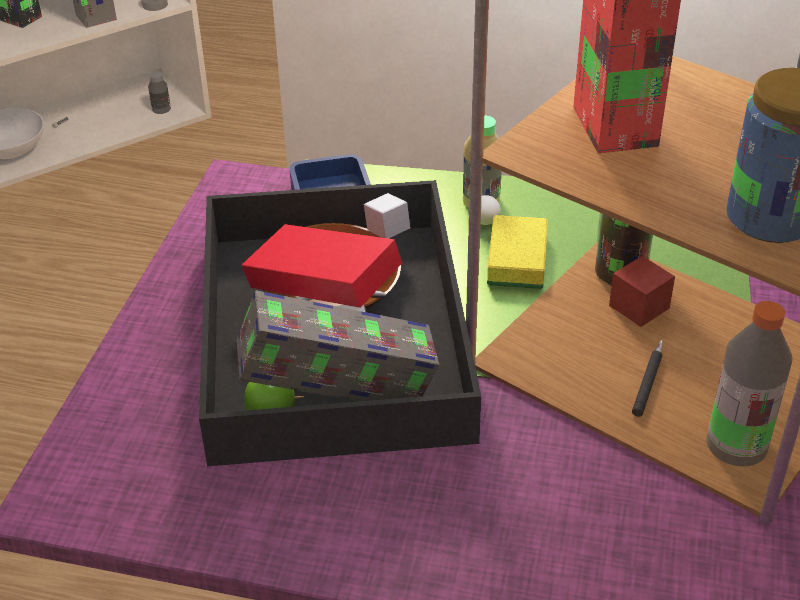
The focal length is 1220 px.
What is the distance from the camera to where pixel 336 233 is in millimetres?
1482

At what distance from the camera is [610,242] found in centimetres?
150.3

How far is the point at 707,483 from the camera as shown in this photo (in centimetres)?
130.1

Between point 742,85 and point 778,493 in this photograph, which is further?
point 742,85

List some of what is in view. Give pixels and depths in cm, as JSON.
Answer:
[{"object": "block", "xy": [387, 216], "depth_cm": 154.4}, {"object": "box", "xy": [323, 265], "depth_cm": 143.0}]

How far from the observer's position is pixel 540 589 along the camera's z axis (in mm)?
1212

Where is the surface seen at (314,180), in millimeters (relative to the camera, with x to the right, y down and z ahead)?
(-121, -169, 1735)

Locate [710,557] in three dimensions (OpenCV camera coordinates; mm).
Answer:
(314, 261, 1239)

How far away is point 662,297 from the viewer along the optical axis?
1.485 meters

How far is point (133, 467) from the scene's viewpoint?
1.340 metres

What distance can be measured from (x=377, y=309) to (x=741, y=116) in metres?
0.496

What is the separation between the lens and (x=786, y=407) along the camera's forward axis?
1383 mm

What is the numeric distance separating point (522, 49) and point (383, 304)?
60.7 centimetres

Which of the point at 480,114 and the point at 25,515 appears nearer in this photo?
the point at 480,114

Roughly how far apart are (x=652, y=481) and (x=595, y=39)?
471 mm

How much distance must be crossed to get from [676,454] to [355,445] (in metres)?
0.350

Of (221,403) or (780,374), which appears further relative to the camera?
(221,403)

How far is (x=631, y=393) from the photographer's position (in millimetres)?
1403
